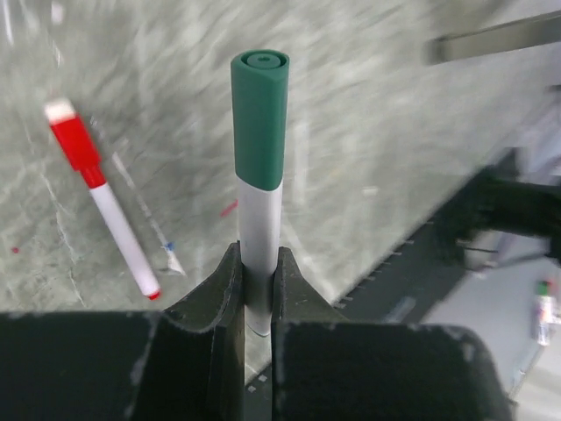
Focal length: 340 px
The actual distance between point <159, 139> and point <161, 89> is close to 1.0 inches.
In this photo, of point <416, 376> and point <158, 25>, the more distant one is point <158, 25>.
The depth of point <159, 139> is 7.4 inches.
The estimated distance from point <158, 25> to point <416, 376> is 7.8 inches.
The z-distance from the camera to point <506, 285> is 21.4 inches.
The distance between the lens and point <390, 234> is 13.1 inches.
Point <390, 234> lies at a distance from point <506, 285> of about 13.6 inches.
